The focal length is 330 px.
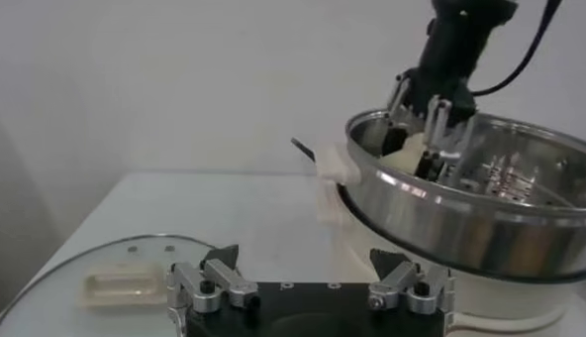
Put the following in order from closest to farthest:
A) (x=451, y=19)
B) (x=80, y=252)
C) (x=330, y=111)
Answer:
(x=451, y=19) < (x=80, y=252) < (x=330, y=111)

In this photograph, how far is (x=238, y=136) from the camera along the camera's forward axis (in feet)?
2.30

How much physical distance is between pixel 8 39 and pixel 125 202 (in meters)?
0.37

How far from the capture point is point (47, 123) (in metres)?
0.66

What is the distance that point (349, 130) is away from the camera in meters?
0.39

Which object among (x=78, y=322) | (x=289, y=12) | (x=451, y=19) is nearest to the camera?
(x=451, y=19)

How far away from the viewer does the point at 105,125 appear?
672 mm

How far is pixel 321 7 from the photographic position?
0.60 meters

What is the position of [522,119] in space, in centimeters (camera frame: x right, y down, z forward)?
(50.3, -10.7, 71.8)

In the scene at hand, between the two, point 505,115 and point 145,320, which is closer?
point 145,320

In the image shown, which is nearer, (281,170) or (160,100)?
(160,100)

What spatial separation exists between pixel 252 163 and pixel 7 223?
608mm

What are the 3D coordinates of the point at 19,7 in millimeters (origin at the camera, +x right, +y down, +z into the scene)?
(-487, -286, 572)

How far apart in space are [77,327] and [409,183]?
0.40m

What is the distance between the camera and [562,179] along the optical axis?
15.79 inches

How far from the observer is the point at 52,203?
2.430ft

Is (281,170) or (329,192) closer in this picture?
(329,192)

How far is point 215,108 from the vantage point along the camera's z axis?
0.67 metres

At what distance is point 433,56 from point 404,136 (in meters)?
0.08

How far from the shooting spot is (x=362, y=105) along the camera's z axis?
0.69 m

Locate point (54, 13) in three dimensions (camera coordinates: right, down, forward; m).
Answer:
(-0.429, -0.279, 0.579)

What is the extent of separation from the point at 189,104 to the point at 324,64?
28.3 centimetres

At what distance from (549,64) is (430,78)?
1.761 feet
